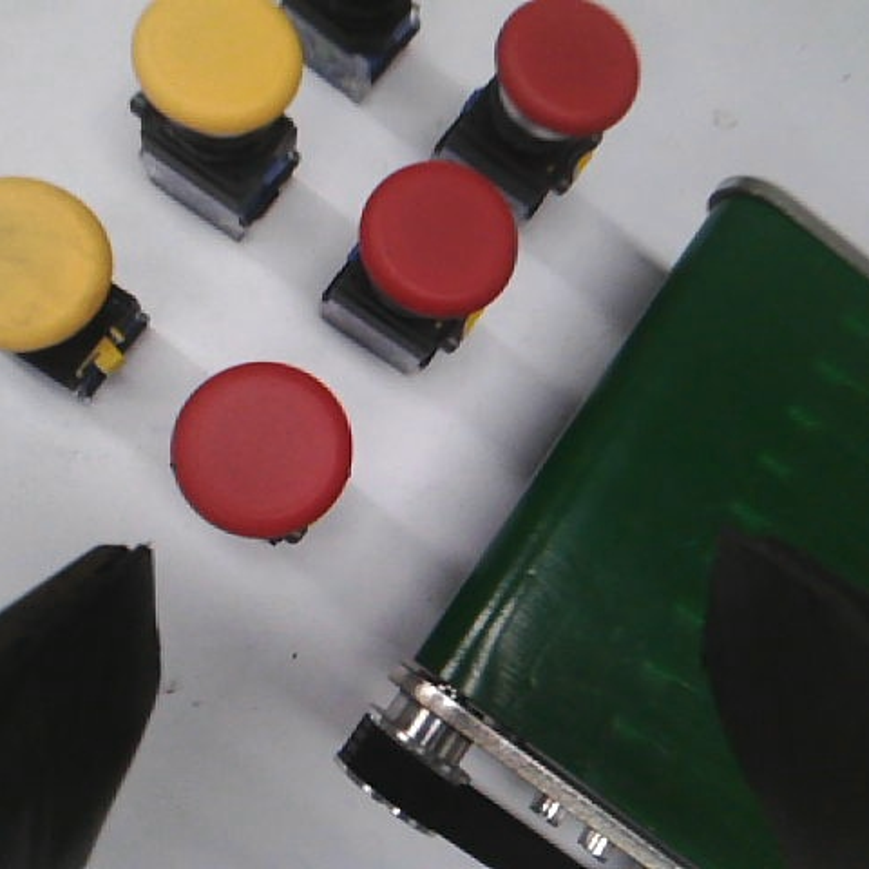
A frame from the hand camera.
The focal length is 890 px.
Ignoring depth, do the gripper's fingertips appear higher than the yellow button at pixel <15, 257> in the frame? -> No
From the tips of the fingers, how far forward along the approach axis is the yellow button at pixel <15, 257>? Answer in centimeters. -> 9.0cm
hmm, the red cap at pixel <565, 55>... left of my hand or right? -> Right
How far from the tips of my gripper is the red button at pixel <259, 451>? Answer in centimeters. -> 8.8cm
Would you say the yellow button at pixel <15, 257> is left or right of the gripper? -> Left
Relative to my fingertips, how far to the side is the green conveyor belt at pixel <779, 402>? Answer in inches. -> Right: 3.6in
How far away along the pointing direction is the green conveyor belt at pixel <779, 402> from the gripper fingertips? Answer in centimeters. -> 11.5cm
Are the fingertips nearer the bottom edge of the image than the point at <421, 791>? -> No
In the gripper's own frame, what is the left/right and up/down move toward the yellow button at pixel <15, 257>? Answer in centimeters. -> Left: 8.5cm and up: 3.3cm
